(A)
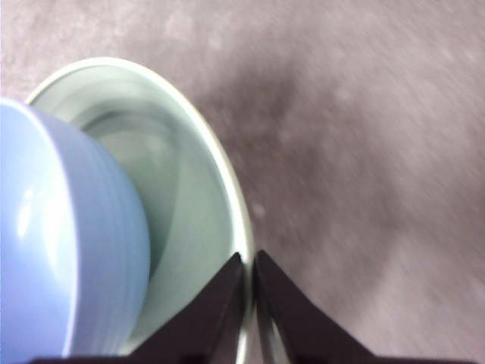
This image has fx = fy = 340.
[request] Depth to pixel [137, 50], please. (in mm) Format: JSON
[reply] {"value_mm": 333}
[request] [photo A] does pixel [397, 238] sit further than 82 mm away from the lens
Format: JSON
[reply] {"value": true}
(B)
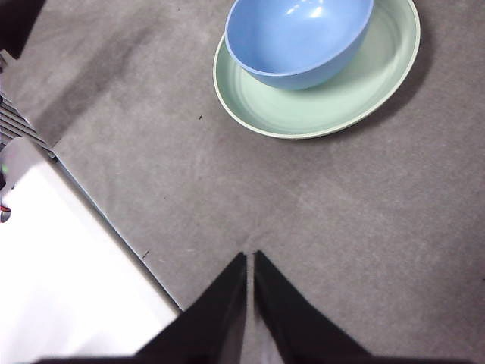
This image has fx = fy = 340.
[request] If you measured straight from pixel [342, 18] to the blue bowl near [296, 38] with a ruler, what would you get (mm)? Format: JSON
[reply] {"value_mm": 49}
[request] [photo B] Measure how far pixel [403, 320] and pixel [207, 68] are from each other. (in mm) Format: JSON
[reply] {"value_mm": 321}
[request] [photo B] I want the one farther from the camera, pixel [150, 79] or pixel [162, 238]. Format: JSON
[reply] {"value": "pixel [150, 79]"}
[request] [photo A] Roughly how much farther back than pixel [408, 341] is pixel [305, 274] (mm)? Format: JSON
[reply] {"value_mm": 32}
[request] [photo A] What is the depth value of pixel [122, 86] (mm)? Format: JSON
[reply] {"value_mm": 184}
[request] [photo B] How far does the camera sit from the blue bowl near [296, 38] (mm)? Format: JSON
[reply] {"value_mm": 360}
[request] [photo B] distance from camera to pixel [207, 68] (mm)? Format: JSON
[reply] {"value_mm": 401}
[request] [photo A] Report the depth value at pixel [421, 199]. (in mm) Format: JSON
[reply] {"value_mm": 177}
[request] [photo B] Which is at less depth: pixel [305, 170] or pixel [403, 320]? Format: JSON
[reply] {"value": "pixel [403, 320]"}
